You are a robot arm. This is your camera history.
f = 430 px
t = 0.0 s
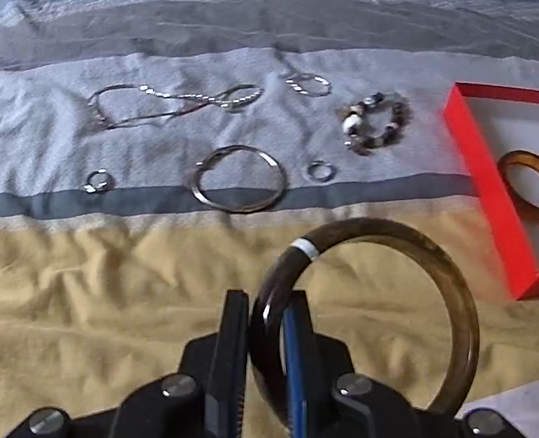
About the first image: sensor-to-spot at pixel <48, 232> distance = 287 millimetres
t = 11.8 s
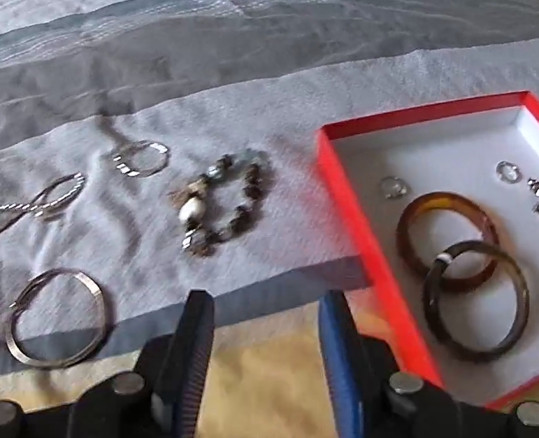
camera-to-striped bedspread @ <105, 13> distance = 471 millimetres
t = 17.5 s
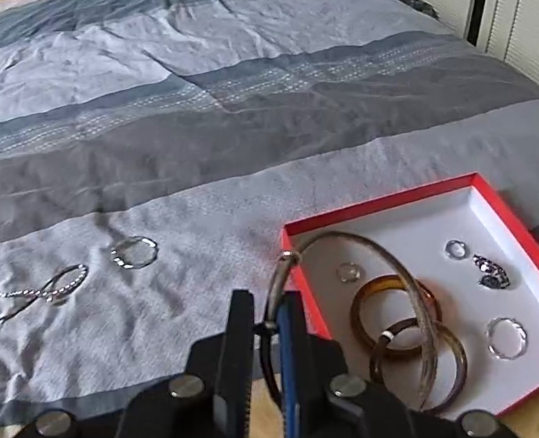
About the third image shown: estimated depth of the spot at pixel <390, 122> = 496 millimetres
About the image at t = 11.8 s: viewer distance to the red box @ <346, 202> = 265 millimetres
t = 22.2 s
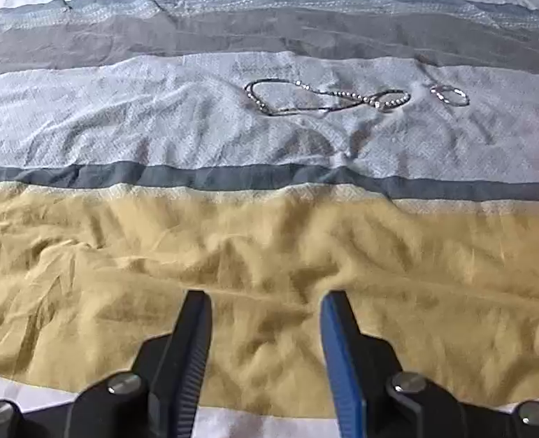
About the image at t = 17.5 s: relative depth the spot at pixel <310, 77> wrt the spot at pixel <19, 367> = 293 millimetres
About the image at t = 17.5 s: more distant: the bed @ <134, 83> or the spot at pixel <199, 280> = The bed @ <134, 83>
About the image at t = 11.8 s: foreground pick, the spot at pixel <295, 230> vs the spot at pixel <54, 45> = The spot at pixel <295, 230>
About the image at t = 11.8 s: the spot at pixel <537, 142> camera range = 323 millimetres
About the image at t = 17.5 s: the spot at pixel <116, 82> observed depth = 600 millimetres
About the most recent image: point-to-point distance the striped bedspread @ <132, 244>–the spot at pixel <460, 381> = 238 millimetres
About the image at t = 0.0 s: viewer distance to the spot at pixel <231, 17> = 482 millimetres
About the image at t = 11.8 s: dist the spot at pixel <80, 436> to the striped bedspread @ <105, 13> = 534 millimetres
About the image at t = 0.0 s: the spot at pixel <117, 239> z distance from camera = 288 millimetres
